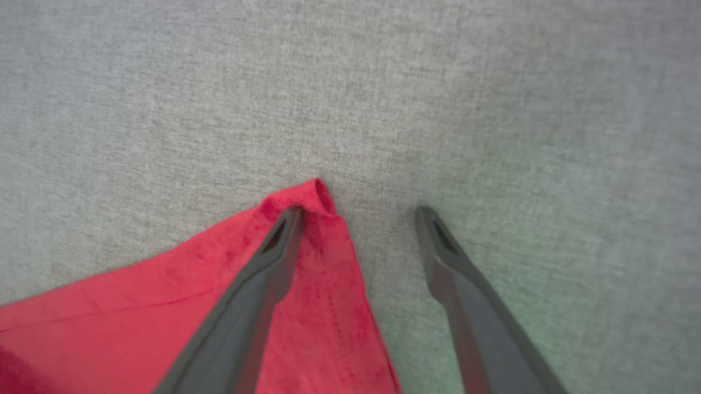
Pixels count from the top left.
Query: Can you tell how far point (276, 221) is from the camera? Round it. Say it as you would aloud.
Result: Nine centimetres
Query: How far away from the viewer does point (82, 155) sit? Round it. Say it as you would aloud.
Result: Twelve centimetres
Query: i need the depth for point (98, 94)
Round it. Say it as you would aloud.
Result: Eleven centimetres
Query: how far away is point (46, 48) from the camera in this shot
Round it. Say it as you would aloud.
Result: Twelve centimetres
